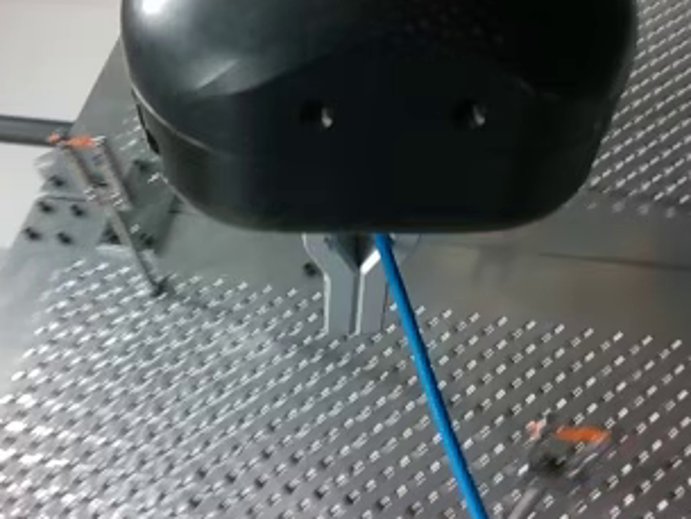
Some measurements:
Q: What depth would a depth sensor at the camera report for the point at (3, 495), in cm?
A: 44.6cm.
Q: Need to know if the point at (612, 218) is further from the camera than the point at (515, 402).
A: yes
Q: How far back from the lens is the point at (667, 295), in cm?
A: Depth: 53.0cm.
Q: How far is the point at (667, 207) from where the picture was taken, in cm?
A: About 58.0cm.
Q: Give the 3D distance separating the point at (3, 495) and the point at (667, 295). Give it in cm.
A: My estimate is 49.2cm.
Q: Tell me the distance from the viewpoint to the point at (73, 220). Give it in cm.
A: 58.2cm or so.
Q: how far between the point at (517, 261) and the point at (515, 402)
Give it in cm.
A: Close to 12.0cm.
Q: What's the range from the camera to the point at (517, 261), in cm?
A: About 55.0cm from the camera.
